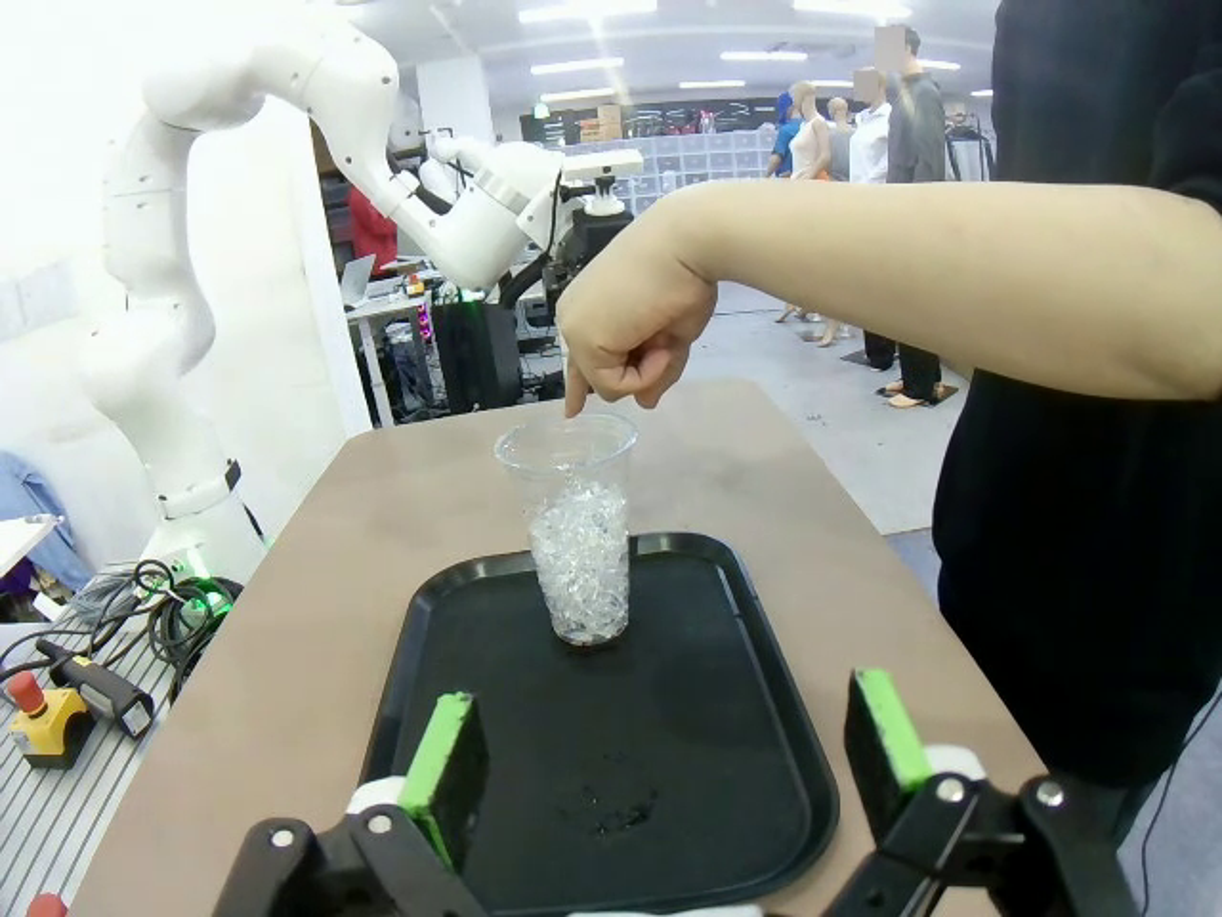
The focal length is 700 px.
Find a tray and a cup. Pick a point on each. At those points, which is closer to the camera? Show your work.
Tray: at (659, 778), depth ≈ 35.2 cm
Cup: at (558, 497), depth ≈ 41.9 cm
Comparison: 35.2 < 41.9
Answer: tray
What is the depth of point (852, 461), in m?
2.81
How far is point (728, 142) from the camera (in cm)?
566.1
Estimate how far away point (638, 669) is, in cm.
43.8
